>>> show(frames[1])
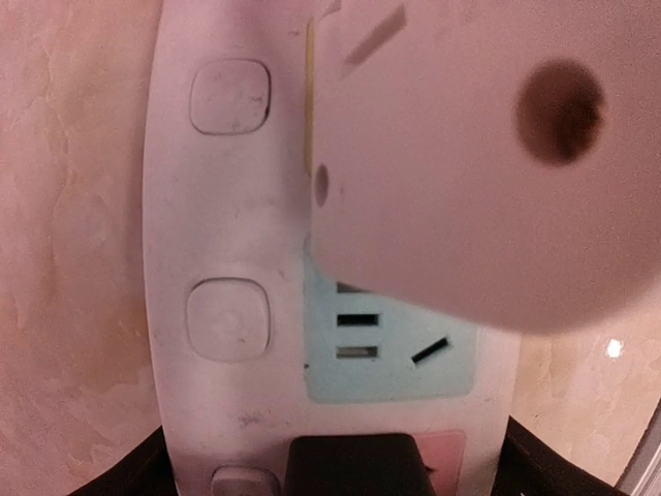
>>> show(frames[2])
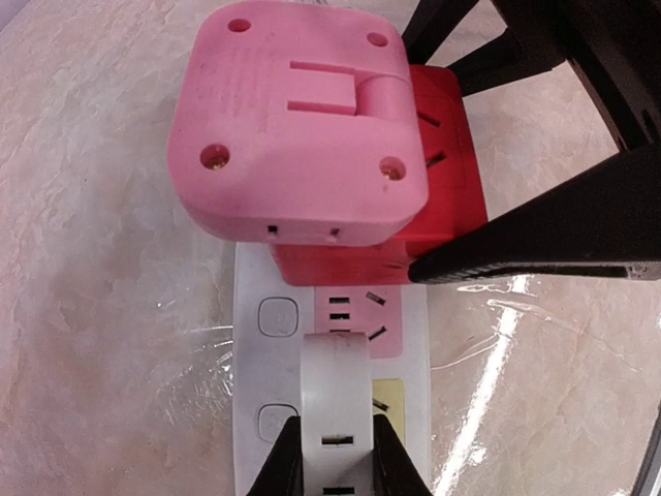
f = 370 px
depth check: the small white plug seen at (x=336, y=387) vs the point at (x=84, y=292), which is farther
The point at (x=84, y=292)
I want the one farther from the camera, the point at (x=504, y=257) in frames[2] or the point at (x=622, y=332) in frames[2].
The point at (x=622, y=332) in frames[2]
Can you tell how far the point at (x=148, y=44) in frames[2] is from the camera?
Roughly 22.1 centimeters
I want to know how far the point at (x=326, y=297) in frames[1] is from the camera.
Roughly 6.3 centimeters
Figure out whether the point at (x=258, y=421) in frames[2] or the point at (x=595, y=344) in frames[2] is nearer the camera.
The point at (x=258, y=421) in frames[2]
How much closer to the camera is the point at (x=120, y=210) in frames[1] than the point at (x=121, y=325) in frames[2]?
7.2 centimeters
